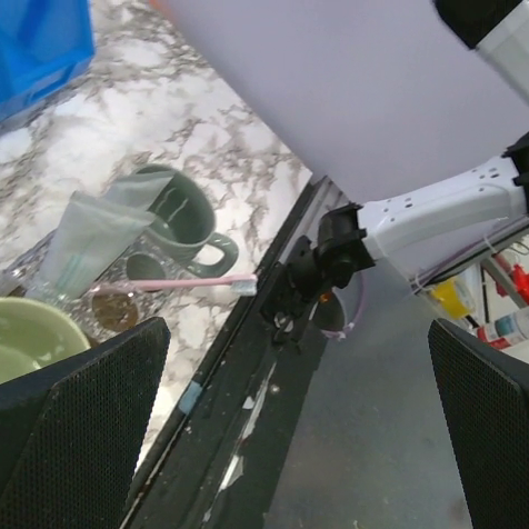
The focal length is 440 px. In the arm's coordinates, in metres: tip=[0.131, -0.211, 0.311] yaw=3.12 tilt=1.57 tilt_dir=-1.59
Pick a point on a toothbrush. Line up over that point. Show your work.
Toothbrush: at (242, 283)
Where the gripper would land: (30, 493)
Error right in the image ≈ 0.061 m
Error up in the image ≈ 0.136 m
Image right, in the arm's axes = (cos(yaw), sin(yaw)) = (cos(3.12), sin(3.12)) = (-1.000, 0.022)
Image up, in the arm's axes = (-sin(yaw), cos(yaw)) = (-0.022, -1.000)
Move = error right × image right + error up × image up = 0.061 × (-1.000, 0.022) + 0.136 × (-0.022, -1.000) = (-0.064, -0.135) m
Target = tip + move = (0.131, -0.211) + (-0.064, -0.135) = (0.067, -0.346) m
Distance to move = √((-0.064)² + (-0.135)²) = 0.149 m
Lined up before moving (within 0.02 m)? 0.149 ≥ 0.02, so no
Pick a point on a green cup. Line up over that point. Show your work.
Green cup: at (183, 227)
Where the gripper would land: (30, 493)
Error right in the image ≈ 0.035 m
Error up in the image ≈ 0.257 m
Image right, in the arm's axes = (cos(yaw), sin(yaw)) = (cos(3.12), sin(3.12)) = (-1.000, 0.022)
Image up, in the arm's axes = (-sin(yaw), cos(yaw)) = (-0.022, -1.000)
Move = error right × image right + error up × image up = 0.035 × (-1.000, 0.022) + 0.257 × (-0.022, -1.000) = (-0.041, -0.256) m
Target = tip + move = (0.131, -0.211) + (-0.041, -0.256) = (0.090, -0.467) m
Distance to move = √((-0.041)² + (-0.256)²) = 0.259 m
Lined up before moving (within 0.02 m)? 0.259 ≥ 0.02, so no
